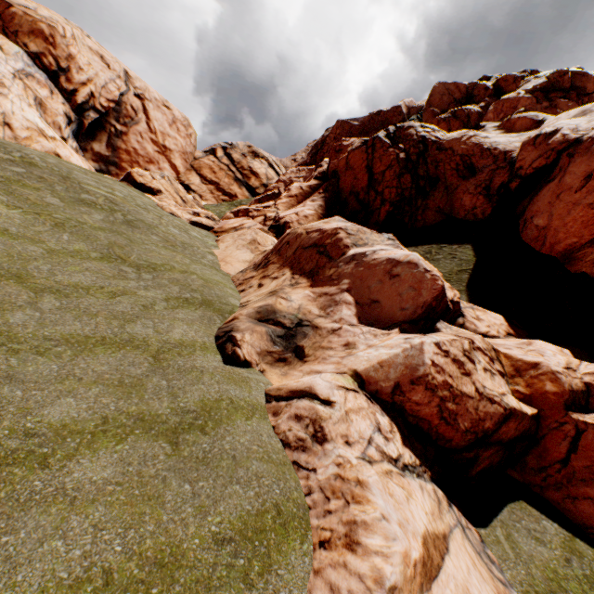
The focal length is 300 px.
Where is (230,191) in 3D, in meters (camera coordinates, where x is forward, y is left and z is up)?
(51.34, 11.47, 18.21)

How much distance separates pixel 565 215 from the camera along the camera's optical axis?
18875 millimetres

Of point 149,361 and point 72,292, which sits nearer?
point 149,361

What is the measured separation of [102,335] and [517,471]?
49.2 feet

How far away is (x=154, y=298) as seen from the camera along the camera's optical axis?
12.2 meters

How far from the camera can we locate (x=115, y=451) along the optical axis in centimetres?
640

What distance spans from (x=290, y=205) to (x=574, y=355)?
29.3 metres

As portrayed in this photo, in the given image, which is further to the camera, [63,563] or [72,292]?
[72,292]

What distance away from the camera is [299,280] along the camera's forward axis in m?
15.2

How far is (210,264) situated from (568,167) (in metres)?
24.9

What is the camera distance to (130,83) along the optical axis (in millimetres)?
40531

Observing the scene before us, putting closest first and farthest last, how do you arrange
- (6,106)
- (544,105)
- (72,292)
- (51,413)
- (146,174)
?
1. (51,413)
2. (72,292)
3. (6,106)
4. (146,174)
5. (544,105)

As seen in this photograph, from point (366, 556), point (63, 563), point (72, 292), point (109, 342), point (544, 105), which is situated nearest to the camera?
point (63, 563)

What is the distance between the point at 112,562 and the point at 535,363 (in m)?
14.5

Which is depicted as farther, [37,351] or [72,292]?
[72,292]

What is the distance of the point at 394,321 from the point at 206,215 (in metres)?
25.7

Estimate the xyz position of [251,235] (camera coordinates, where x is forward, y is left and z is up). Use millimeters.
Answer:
(24828, 3763, 5160)

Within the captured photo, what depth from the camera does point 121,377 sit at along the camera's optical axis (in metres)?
8.11

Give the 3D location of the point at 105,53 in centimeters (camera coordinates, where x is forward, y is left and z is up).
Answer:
(3894, 2513, 3194)

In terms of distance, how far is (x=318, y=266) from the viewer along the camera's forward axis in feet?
50.5

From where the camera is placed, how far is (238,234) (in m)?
26.9

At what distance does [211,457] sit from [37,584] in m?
3.15

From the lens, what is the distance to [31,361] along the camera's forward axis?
754 cm
